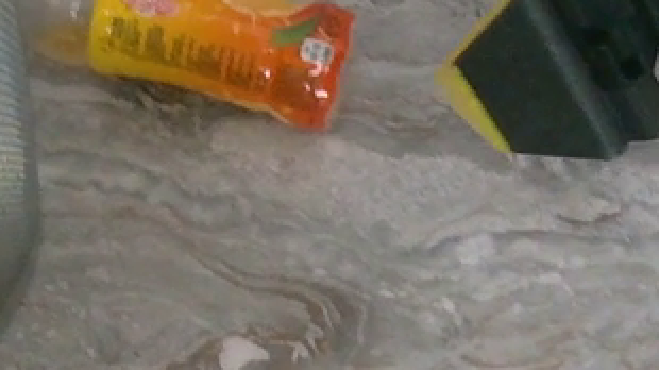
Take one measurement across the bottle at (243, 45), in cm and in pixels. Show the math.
True span ≈ 12.6 cm
Endpoints: (82, 2), (340, 72)
Apparent span = √((340 − 82)² + (72 − 2)²) = 267 px
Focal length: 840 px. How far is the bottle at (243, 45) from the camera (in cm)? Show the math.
Depth = focal length × true span ÷ apparent span = 840 × 12.6 ÷ 267 = 39.6 cm
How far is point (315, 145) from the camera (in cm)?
44.7
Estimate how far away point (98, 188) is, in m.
0.406
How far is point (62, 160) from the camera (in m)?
0.409
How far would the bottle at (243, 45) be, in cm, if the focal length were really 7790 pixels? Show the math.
Depth = focal length × true span ÷ apparent span = 7790 × 12.6 ÷ 267 = 367.6 cm
